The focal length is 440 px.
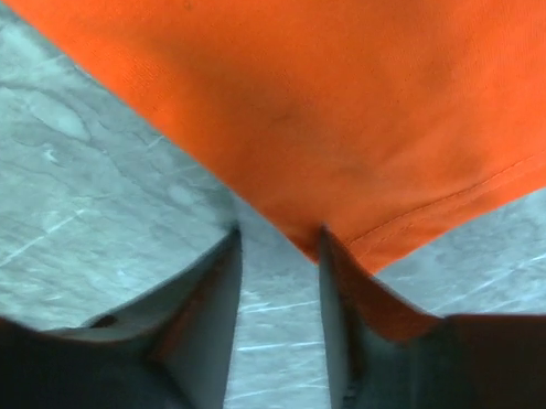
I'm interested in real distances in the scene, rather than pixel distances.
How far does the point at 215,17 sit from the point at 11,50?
42 millimetres

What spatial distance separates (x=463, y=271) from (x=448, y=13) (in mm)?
135

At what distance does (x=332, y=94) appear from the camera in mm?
104

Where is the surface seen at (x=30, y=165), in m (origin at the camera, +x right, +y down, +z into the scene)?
(-0.062, -0.010, 0.114)

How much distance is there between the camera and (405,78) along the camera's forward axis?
0.338 feet

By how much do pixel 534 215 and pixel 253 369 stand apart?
0.170 metres

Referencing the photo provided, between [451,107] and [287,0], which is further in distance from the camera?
[451,107]

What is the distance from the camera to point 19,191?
120mm

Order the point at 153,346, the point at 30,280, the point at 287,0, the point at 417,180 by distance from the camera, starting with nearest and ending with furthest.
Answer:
the point at 153,346, the point at 287,0, the point at 417,180, the point at 30,280

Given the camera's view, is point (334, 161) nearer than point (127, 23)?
No

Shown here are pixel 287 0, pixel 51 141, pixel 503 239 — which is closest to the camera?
pixel 287 0

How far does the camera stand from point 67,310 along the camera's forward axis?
0.568ft

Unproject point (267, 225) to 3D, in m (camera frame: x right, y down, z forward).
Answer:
(-0.002, 0.007, 0.147)

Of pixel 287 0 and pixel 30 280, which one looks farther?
pixel 30 280

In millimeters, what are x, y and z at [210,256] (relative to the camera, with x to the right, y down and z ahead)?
(-17, 14, 119)

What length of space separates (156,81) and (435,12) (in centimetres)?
6.3

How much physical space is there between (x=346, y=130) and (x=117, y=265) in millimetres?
93

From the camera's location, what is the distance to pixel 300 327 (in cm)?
21.6

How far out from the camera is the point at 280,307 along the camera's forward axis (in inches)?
7.70

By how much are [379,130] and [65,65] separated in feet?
0.251

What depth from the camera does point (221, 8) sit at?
85 millimetres

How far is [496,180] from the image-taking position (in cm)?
13.8

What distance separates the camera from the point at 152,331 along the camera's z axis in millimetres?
69
